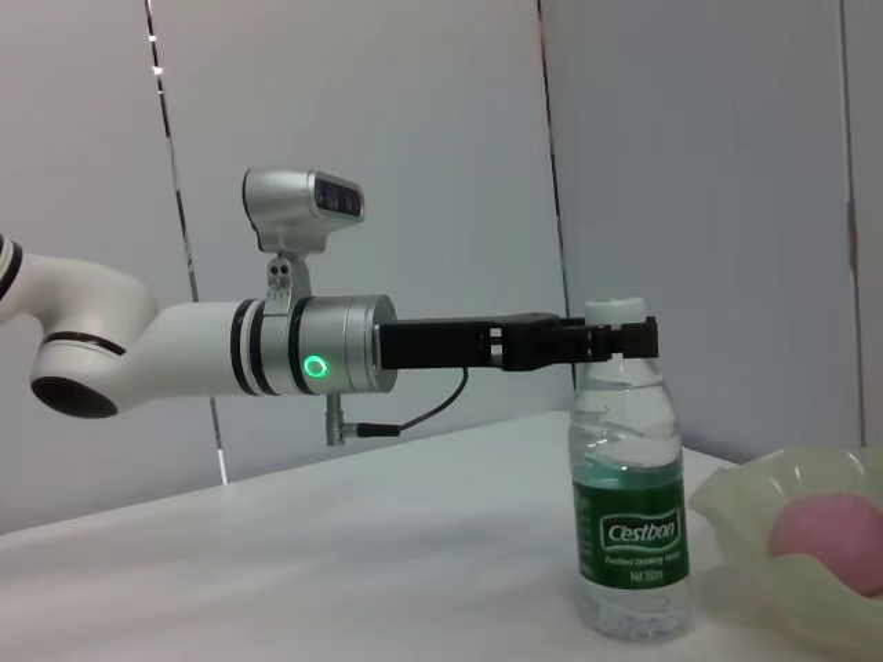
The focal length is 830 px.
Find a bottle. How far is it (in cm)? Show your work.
Position in the image: (627, 465)
Edge pixels: (574, 502), (683, 494)
Size in the image = √((683 − 574)² + (502 − 494)²) = 109 px
Actual size ≈ 5.6 cm
Distance = focal length × actual size ÷ size in the image = 830 × 5.6 ÷ 109 = 42.6 cm
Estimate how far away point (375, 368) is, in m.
0.476
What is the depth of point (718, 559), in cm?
53.4
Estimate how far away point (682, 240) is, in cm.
75.4
